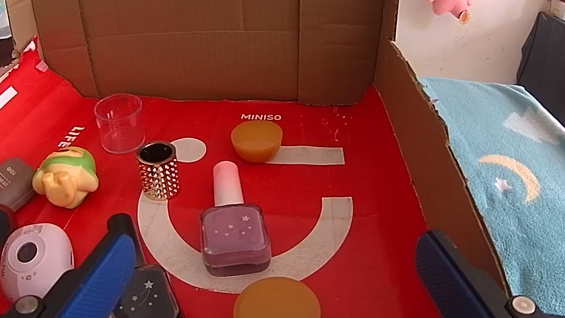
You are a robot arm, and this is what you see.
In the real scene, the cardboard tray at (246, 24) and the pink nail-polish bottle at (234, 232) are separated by 7 inches, point to point.
